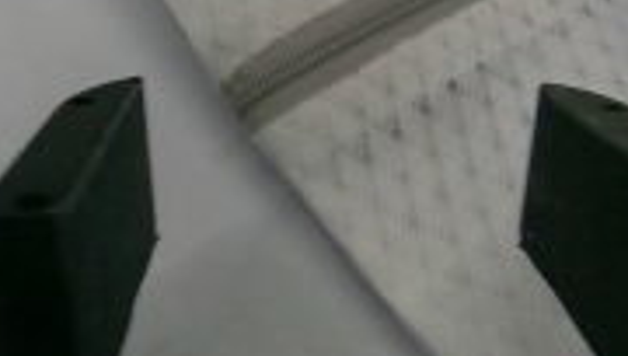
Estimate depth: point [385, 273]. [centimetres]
That's 13 centimetres.

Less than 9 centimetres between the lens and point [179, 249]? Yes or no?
no

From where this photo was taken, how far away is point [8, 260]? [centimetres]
Roughly 7 centimetres.

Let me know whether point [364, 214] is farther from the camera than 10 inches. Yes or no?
no

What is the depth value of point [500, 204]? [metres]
Looks like 0.13 metres.

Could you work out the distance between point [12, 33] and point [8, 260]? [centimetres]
Estimated: 9 centimetres.

